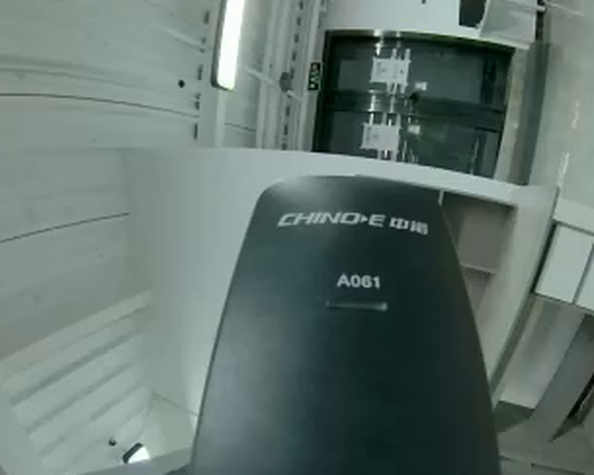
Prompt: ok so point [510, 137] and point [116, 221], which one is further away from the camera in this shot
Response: point [510, 137]

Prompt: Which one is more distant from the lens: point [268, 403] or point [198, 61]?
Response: point [198, 61]

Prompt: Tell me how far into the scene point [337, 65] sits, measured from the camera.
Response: 3.72 m

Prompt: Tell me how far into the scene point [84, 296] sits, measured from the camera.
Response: 1.70 m

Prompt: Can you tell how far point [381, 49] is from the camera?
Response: 3.47 m

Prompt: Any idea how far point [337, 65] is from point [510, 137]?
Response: 2.30 m

